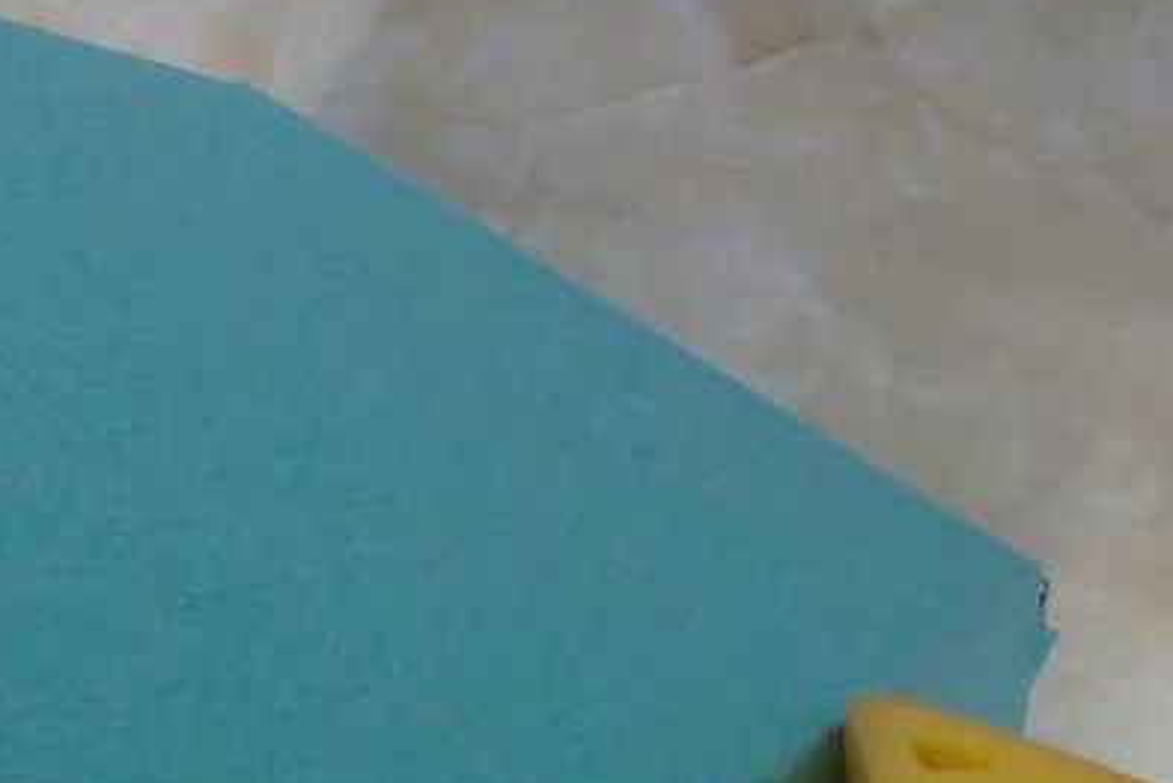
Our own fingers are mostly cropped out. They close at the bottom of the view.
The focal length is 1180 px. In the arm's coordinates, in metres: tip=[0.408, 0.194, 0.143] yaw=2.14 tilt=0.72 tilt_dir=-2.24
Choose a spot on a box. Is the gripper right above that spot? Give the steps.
Box: pixel (328, 623)
Going straight down, the gripper lands at: (758, 752)
Offset right in the picture ≈ -0.023 m
Offset up in the picture ≈ 0.011 m
Picture right, in the arm's axes = (cos(yaw), sin(yaw)) = (cos(2.14), sin(2.14)) = (-0.539, 0.842)
Picture up, in the arm's axes = (-sin(yaw), cos(yaw)) = (-0.842, -0.539)
Move = offset right · picture right + offset up · picture up = -0.023 · (-0.539, 0.842) + 0.011 · (-0.842, -0.539) = (0.003, -0.025) m
Target = tip + move = (0.408, 0.194) + (0.003, -0.025) = (0.411, 0.169) m
Length of the move = √(0.003² + (-0.025)²) = 0.025 m
Lined up (within 0.02 m)? 0.025 ≥ 0.02, so no
